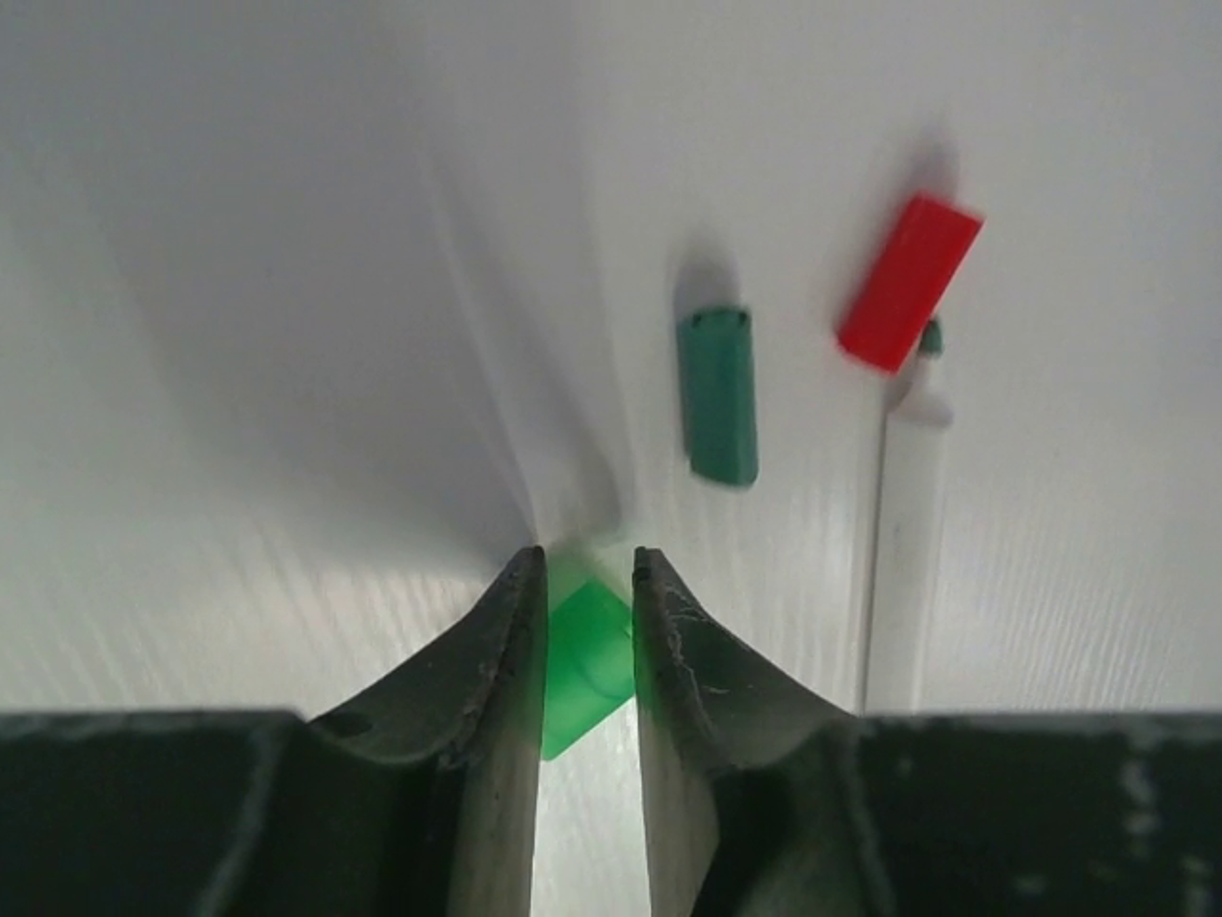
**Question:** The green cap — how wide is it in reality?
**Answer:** My estimate is 1.2 centimeters.

